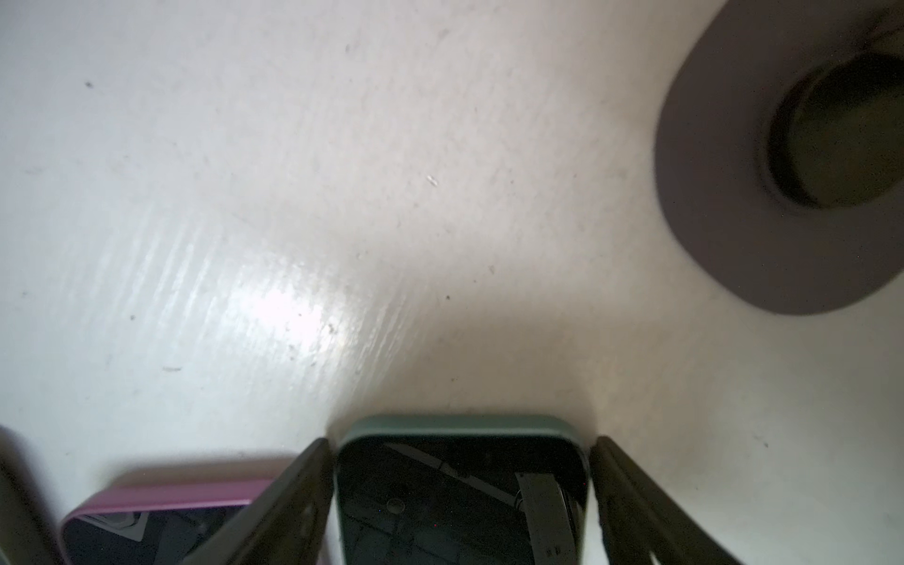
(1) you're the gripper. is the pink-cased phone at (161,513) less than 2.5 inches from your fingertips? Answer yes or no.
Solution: no
